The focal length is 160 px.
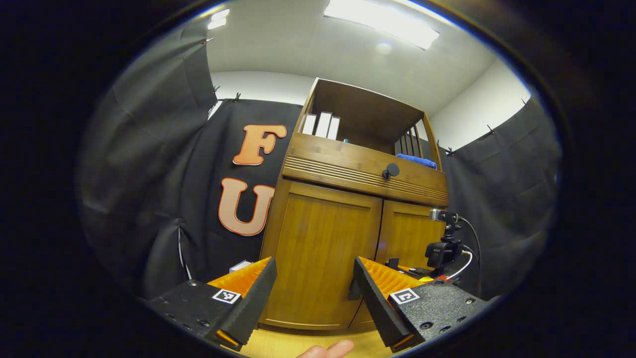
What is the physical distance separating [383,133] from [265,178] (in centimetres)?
76.2

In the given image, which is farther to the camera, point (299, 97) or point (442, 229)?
point (299, 97)

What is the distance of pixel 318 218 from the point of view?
1.199ft

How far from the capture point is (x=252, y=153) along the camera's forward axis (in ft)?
2.722

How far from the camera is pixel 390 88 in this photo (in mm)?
1727

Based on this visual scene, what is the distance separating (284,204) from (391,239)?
304 millimetres

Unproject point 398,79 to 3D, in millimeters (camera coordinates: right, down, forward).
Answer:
(1133, -1612, 1541)

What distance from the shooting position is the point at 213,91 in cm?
77.3

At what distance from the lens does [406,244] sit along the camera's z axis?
14.71 inches

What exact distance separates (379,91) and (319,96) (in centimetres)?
172.8

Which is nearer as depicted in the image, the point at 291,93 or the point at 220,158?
the point at 220,158

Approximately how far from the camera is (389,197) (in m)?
0.399

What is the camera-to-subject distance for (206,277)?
620 millimetres

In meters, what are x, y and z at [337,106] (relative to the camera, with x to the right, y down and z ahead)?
(0.113, -0.466, 0.769)

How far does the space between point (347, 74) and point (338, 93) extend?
63.29 inches

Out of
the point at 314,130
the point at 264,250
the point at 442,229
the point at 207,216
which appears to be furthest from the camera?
the point at 207,216

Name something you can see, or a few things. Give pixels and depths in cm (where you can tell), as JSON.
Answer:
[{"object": "blue cloth", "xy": [416, 160], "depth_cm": 49.1}, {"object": "round dark knob", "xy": [390, 171], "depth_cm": 38.6}, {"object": "light wooden floor", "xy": [278, 345]}]

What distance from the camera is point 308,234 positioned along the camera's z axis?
34.9cm
